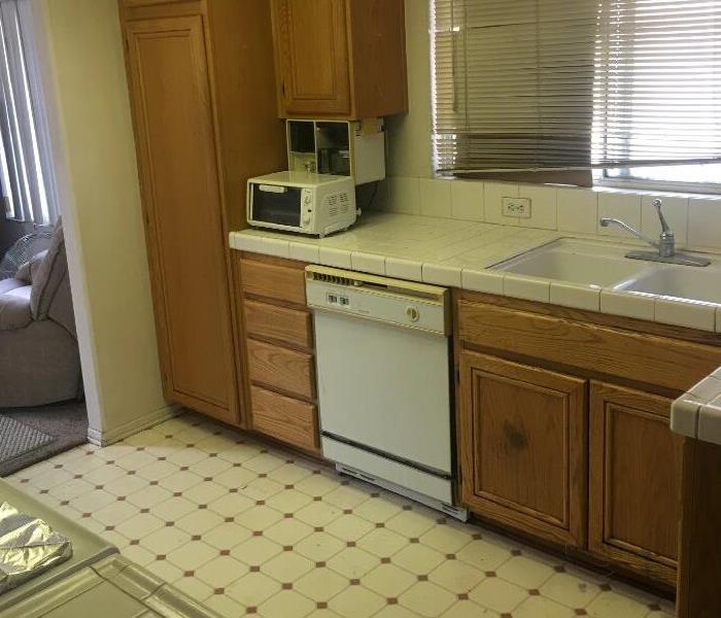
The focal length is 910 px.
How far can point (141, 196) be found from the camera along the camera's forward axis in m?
3.88

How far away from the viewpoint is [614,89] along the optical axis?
10.2ft

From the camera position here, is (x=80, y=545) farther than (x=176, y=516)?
No

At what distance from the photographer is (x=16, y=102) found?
19.0 feet

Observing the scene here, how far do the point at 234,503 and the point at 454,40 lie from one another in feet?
6.32

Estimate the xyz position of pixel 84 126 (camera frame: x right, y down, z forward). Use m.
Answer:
(-1.11, -0.73, 3.64)

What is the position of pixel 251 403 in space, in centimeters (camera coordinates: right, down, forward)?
(-45, 39, 373)

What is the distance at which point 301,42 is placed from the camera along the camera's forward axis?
346cm

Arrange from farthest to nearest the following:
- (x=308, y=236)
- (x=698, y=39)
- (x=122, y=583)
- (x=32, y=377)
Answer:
(x=32, y=377)
(x=308, y=236)
(x=698, y=39)
(x=122, y=583)

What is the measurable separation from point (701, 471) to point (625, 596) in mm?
1264

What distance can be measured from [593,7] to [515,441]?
1.47 metres

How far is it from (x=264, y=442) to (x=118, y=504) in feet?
2.22

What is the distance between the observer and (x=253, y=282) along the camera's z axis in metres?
3.54

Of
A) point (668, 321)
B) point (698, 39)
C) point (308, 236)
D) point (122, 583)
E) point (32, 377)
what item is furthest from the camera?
point (32, 377)

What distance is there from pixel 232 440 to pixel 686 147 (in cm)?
216

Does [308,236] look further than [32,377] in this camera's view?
No

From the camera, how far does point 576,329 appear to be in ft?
8.55

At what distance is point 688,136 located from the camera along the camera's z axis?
117 inches

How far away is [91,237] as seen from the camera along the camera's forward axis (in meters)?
3.73

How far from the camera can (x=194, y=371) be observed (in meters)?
3.92

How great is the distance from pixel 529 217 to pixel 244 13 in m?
1.33

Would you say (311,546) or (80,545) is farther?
(311,546)

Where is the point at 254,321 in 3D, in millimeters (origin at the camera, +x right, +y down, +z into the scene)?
(-418, 51, 3596)
